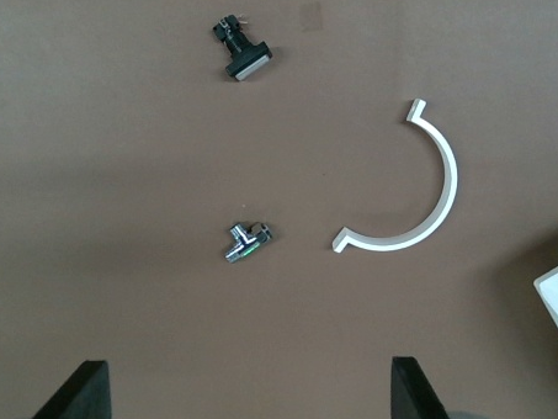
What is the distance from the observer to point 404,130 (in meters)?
0.53

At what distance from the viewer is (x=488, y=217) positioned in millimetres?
556

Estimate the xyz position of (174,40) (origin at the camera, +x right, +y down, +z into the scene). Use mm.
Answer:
(-115, -186, 516)

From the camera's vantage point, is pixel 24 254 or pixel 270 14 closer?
pixel 270 14

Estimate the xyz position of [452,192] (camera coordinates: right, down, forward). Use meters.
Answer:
(0.195, -0.019, 0.534)

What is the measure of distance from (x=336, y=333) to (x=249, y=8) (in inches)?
15.50

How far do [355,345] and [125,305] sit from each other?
28.8 cm

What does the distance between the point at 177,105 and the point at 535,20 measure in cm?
40.2

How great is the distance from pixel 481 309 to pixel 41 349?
1.802 feet

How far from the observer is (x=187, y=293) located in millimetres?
586

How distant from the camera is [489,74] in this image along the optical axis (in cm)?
51.6

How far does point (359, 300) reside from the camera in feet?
1.91

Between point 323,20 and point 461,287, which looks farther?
point 461,287

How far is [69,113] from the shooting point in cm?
53.8

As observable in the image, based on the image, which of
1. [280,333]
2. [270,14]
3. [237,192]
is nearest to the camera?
[270,14]

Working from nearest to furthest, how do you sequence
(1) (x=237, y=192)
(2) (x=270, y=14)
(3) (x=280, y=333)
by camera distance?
(2) (x=270, y=14) < (1) (x=237, y=192) < (3) (x=280, y=333)

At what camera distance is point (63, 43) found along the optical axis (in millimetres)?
519

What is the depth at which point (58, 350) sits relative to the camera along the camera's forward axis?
23.96 inches

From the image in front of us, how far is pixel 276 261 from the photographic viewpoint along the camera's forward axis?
0.57 meters

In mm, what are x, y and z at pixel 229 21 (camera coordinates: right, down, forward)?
(-52, -199, 498)

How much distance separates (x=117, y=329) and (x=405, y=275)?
0.36m

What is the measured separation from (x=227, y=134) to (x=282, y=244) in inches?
5.65
